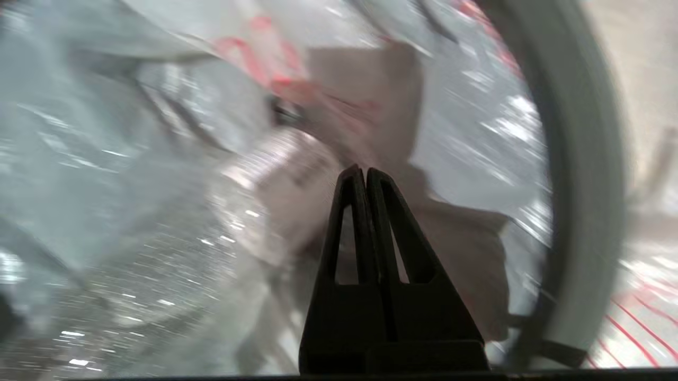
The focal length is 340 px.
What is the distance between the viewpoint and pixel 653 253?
0.984 ft

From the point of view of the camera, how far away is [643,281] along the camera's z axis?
29.5cm

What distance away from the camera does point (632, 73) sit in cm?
33.7

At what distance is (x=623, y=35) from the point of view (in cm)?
33.1

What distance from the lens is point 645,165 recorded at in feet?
1.160

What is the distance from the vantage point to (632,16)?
0.327m

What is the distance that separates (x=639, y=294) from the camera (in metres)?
0.293

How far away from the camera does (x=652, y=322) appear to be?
0.935 ft

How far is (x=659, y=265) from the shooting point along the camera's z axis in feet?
0.967
